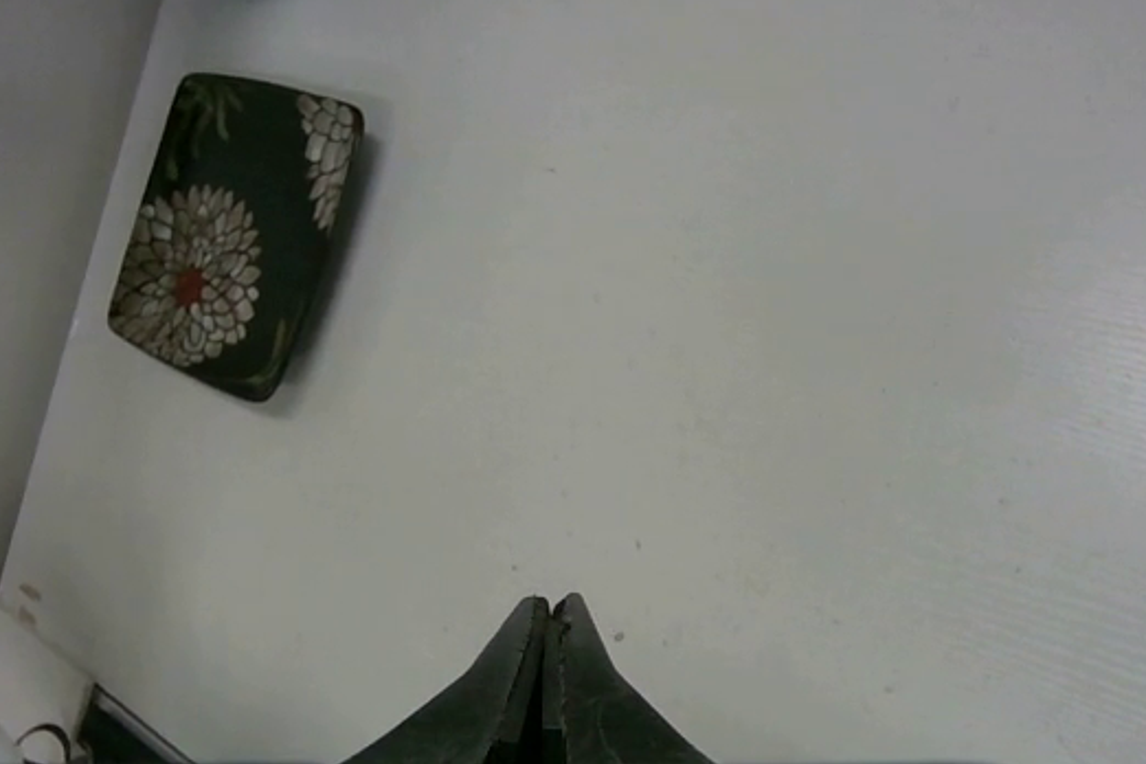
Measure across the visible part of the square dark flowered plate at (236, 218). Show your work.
Physical size ≈ 19.3 cm
Opposite edges: (189, 374), (280, 87)
Apparent size = √((280 − 189)² + (374 − 87)²) = 301 px
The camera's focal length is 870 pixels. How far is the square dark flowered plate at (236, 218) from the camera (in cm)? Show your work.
Distance = focal length × physical size / apparent size = 870 × 19.3 / 301 = 55.8 cm
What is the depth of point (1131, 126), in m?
0.336
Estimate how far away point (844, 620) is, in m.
0.375
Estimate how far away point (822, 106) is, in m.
0.395
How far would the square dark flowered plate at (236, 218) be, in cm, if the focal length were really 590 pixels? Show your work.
Distance = focal length × physical size / apparent size = 590 × 19.3 / 301 = 37.8 cm
